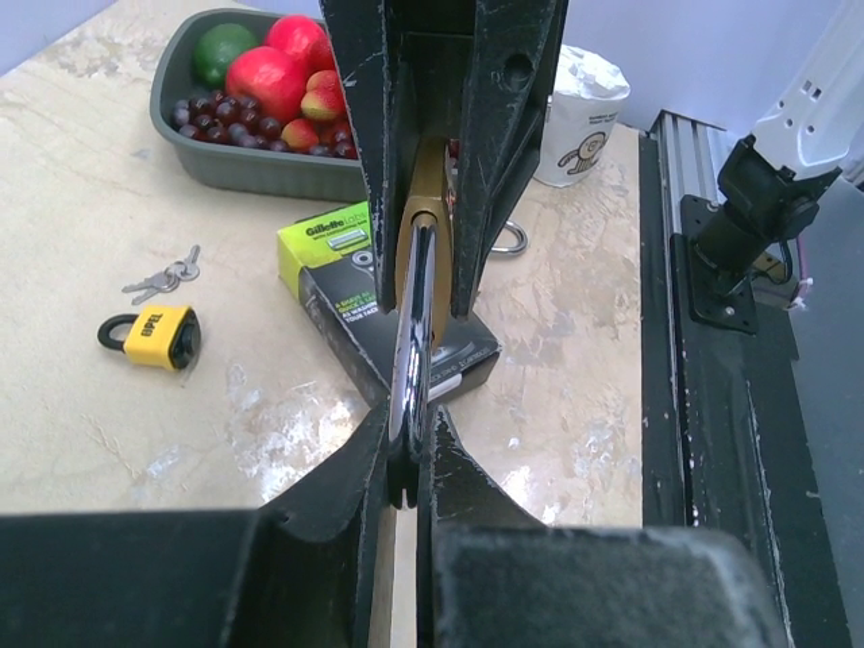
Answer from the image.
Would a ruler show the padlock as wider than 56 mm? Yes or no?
No

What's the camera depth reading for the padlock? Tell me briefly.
Its depth is about 375 mm.

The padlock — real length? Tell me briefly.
My estimate is 72 mm.

